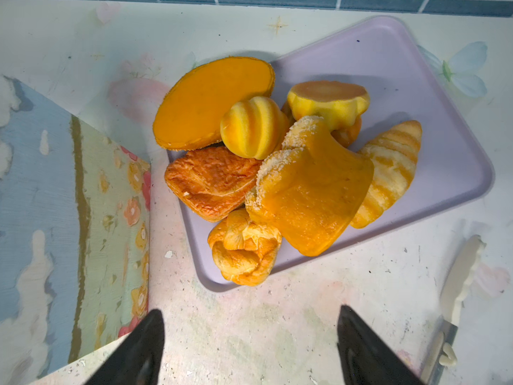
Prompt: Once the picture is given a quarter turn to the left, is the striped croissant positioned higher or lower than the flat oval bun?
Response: higher

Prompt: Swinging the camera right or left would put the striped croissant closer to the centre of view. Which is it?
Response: right

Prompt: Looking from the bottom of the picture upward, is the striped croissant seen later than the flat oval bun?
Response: no

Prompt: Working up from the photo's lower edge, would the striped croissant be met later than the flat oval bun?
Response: no

